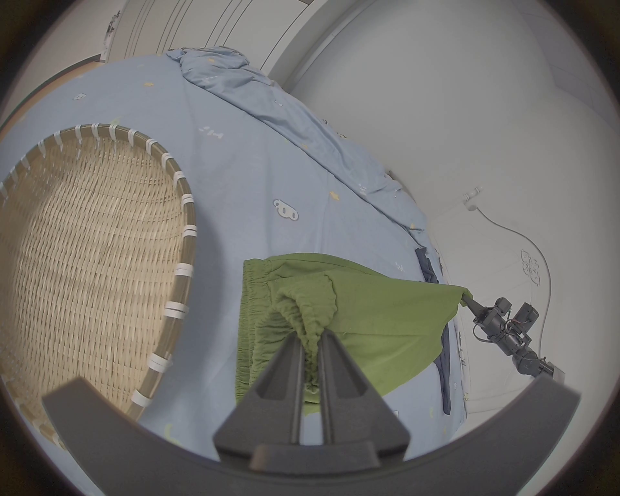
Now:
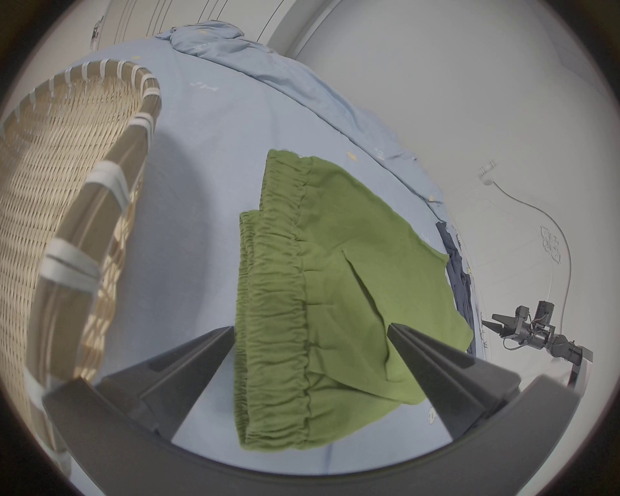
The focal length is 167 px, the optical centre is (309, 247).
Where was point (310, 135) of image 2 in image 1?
[299, 180]
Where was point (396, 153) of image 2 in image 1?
[378, 187]
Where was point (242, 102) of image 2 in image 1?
[243, 152]
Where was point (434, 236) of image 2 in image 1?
[410, 263]
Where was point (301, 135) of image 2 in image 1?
[291, 182]
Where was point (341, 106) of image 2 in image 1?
[331, 145]
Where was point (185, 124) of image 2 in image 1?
[199, 180]
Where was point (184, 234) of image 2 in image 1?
[206, 275]
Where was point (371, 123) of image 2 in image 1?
[358, 158]
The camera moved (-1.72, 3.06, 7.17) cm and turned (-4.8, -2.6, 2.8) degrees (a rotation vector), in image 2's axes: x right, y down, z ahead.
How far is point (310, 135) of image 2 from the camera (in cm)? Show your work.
In image 1: (299, 180)
Lens distortion: too large to triangulate
Depth ≈ 27.6 cm
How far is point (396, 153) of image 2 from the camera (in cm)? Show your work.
In image 1: (378, 187)
Lens distortion: too large to triangulate
Depth ≈ 49.2 cm
